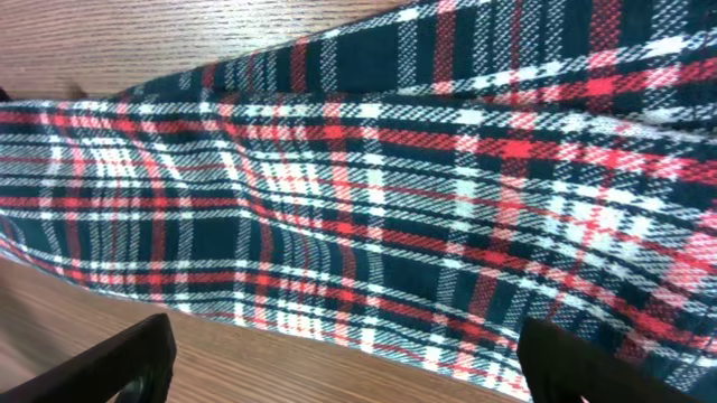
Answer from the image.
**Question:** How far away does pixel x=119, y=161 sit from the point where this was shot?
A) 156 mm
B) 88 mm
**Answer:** A) 156 mm

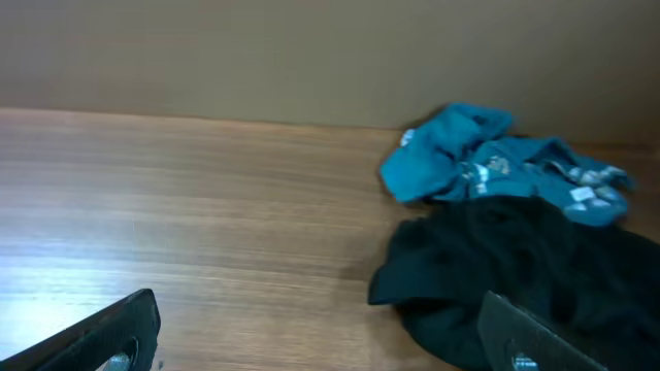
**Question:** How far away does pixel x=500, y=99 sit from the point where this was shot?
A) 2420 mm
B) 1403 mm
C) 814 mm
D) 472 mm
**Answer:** D) 472 mm

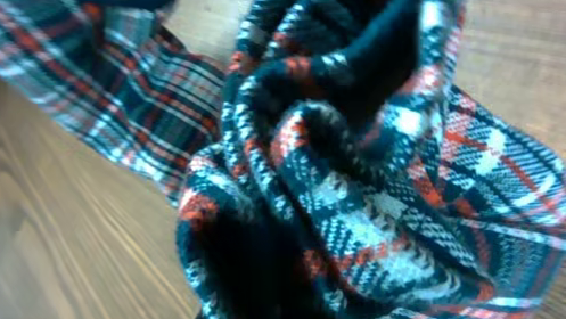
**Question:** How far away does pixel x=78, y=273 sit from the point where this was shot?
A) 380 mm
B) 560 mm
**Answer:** A) 380 mm

